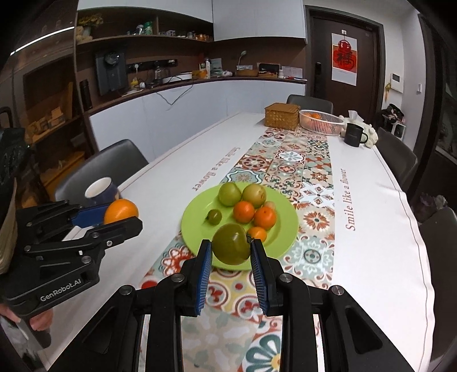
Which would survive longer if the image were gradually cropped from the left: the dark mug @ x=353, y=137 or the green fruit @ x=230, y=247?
the dark mug
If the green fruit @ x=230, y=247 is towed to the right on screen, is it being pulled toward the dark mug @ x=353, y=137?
yes
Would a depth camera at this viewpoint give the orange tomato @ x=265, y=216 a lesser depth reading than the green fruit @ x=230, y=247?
no
